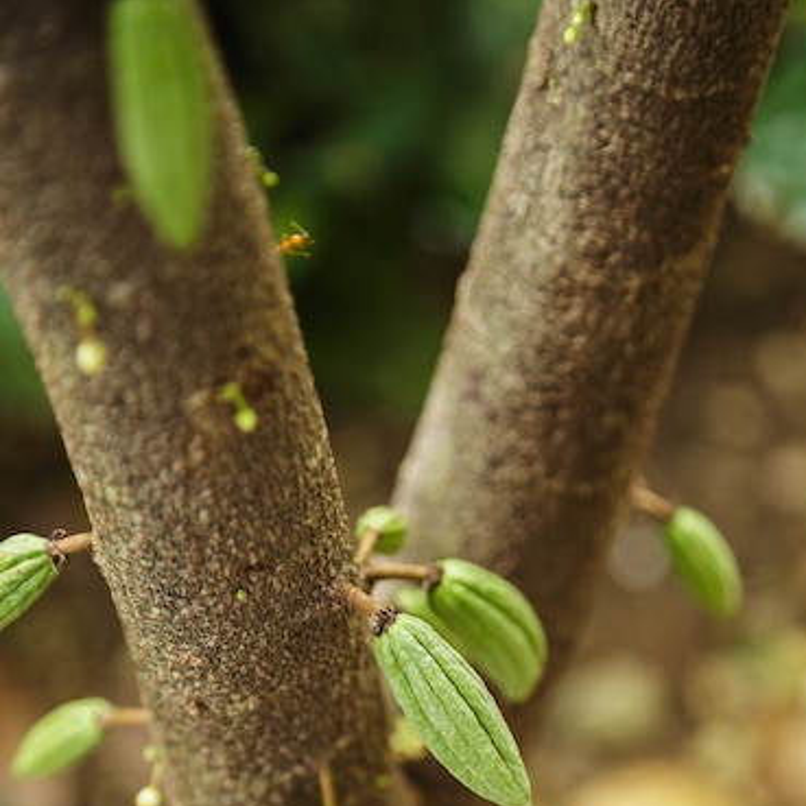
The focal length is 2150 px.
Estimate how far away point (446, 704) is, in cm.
53.6
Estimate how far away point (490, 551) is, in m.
0.654
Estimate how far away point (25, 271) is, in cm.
48.0
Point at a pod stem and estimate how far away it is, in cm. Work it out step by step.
Location: (400, 573)
Opposite edges: (361, 571), (440, 575)
Size in the image = sqrt((440 - 361)**2 + (575 - 571)**2) = 79 px
Real size ~ 2.2 cm
Depth = focal length * real size / size in the image = 2150 * 2.2 / 79 = 59.9 cm
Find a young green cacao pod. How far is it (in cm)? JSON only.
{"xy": [451, 710], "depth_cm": 53.6}
